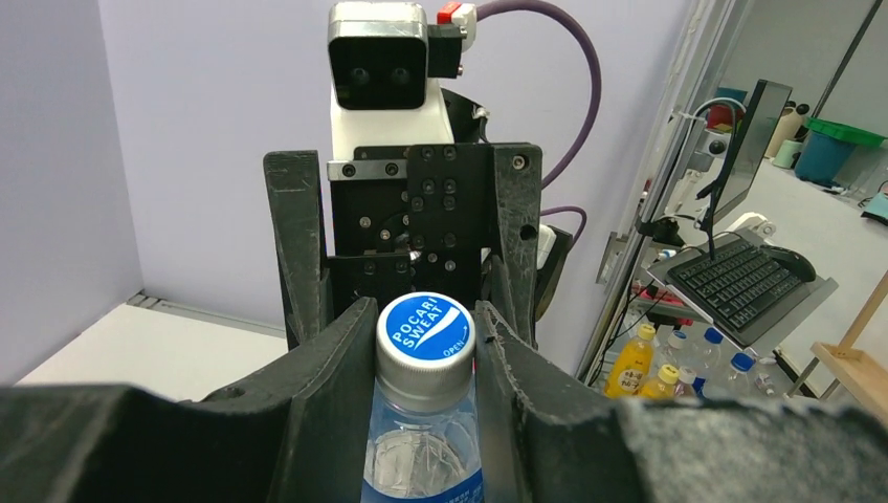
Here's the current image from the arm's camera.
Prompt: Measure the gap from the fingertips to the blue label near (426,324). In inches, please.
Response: 0.6 in.

